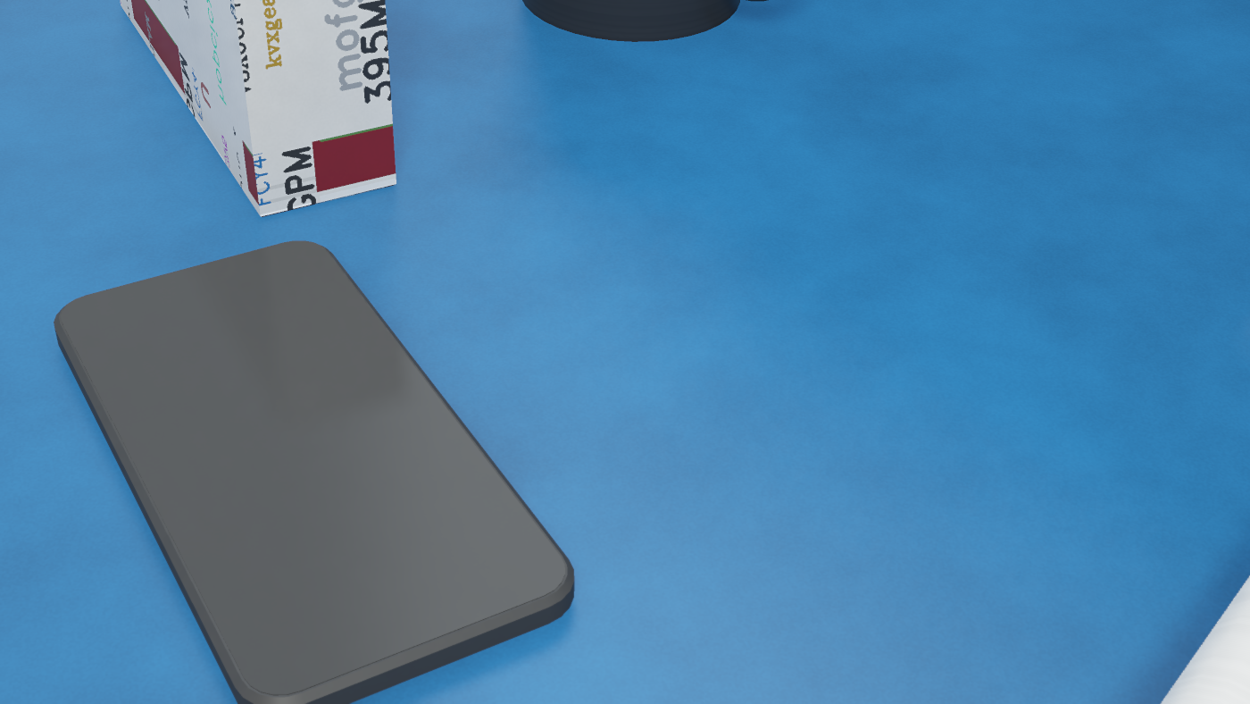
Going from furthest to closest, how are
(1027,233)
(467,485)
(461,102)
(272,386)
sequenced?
(461,102)
(1027,233)
(272,386)
(467,485)

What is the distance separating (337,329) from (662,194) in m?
0.12

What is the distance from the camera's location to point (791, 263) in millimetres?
452

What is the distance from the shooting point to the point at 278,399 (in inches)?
15.08

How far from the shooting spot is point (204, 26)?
18.07 inches

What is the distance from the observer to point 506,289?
43.7cm

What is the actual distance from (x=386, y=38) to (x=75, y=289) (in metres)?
0.11

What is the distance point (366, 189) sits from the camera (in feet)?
1.55

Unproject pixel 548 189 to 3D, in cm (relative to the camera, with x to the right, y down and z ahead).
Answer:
(-2.3, -4.8, 47.9)

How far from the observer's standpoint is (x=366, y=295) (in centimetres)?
43.3

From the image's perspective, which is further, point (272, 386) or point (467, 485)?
point (272, 386)

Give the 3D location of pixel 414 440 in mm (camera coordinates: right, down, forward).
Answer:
(-49, 21, 373)

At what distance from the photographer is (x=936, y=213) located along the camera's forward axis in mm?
475

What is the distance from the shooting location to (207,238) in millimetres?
452

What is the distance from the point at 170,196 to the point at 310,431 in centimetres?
12.9

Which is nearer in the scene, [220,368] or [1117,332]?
[220,368]

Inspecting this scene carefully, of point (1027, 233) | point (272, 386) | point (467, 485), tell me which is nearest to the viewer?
point (467, 485)

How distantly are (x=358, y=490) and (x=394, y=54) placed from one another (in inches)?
9.03

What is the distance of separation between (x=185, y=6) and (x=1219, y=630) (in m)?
0.33

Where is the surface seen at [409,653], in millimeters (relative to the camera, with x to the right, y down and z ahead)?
(-43, 60, 322)

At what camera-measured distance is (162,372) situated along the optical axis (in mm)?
390

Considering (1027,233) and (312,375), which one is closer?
(312,375)

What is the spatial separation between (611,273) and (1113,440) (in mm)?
140
